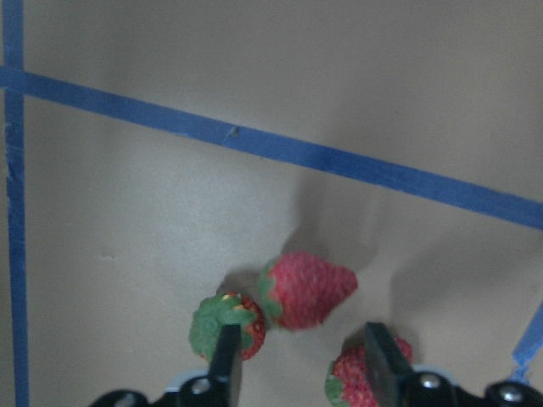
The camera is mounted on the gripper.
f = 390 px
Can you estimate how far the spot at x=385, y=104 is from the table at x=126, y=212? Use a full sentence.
The straight-line distance between the table at x=126, y=212 and the spot at x=385, y=104 is 119 millimetres.
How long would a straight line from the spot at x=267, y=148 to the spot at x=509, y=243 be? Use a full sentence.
The spot at x=267, y=148 and the spot at x=509, y=243 sit about 99 millimetres from each other.
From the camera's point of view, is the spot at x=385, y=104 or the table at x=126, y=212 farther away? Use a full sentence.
Between the spot at x=385, y=104 and the table at x=126, y=212, the one that lies farther from the camera is the table at x=126, y=212.
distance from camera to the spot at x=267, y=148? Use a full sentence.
In camera coordinates, the spot at x=267, y=148 has a depth of 155 millimetres.
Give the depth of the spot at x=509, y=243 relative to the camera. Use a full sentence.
Relative to the camera, the spot at x=509, y=243 sits at a depth of 148 millimetres.
